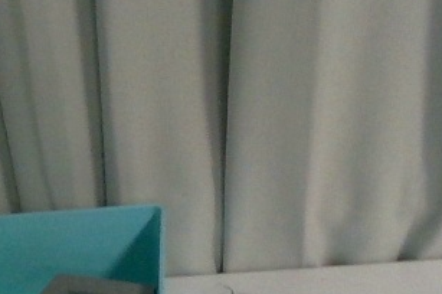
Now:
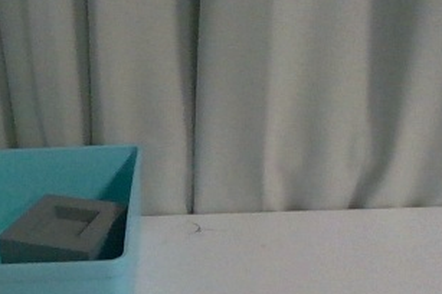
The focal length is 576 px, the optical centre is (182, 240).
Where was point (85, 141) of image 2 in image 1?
[98, 194]
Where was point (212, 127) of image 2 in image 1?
[245, 180]
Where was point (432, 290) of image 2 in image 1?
out of view
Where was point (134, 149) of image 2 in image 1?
[157, 210]
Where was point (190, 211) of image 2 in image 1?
[220, 269]
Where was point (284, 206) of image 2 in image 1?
[326, 261]
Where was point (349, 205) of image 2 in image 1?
[398, 256]
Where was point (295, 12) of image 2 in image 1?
[344, 47]
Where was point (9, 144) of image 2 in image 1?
[10, 202]
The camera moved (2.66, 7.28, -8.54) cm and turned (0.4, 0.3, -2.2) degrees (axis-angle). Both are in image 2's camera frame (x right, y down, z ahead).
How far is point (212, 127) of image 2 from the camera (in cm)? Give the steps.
Same point in image 1: (245, 180)
Lens distortion: small
Without the rotation = (245, 180) rotated by (-0.4, -0.3, 2.2) degrees = (244, 186)
Parallax in y = 186 - 127 = 59 px
Pixels from centre = 186 - 240 = -54 px
Depth = (focal length * move down - pixels from centre * move ahead) / parallax = (576 * 7.28 - (-54) * (-8.54)) / 59 = (4193.28 - 461.16) / 59 = 3732.12 / 59 = 63.3 cm
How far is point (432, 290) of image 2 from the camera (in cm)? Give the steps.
Same point in image 1: out of view, so can't triangulate
Depth ~ 55.9 cm
